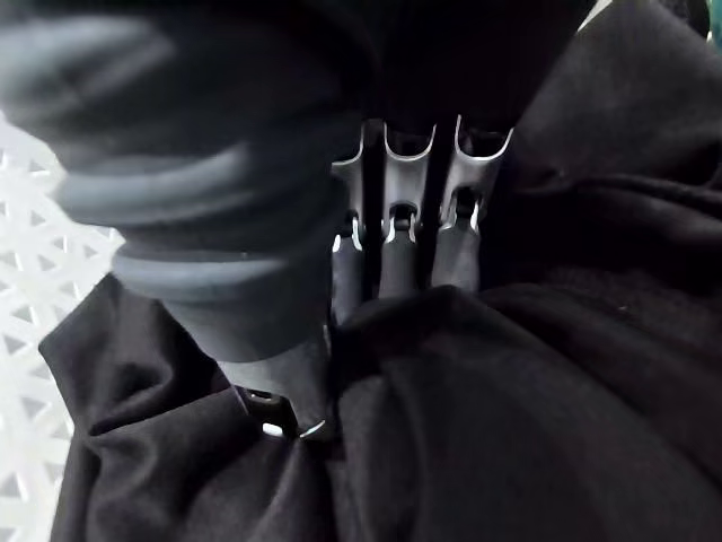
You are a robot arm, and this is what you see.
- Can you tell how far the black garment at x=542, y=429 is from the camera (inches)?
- About 3.3 in
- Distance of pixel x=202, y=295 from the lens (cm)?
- About 6.2 cm
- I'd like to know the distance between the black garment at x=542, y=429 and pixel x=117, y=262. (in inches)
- About 3.9 in
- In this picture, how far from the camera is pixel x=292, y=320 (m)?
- About 0.071 m
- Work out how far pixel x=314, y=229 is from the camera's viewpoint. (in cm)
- About 6.5 cm
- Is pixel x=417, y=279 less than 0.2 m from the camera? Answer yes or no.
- Yes
